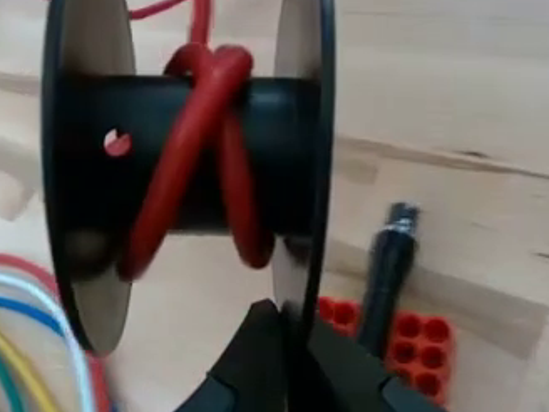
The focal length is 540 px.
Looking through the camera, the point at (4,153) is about 0.310 m away.
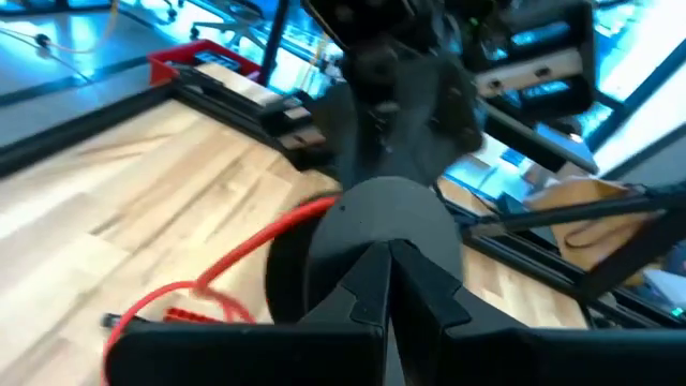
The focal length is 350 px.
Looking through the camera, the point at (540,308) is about 0.507 m away.
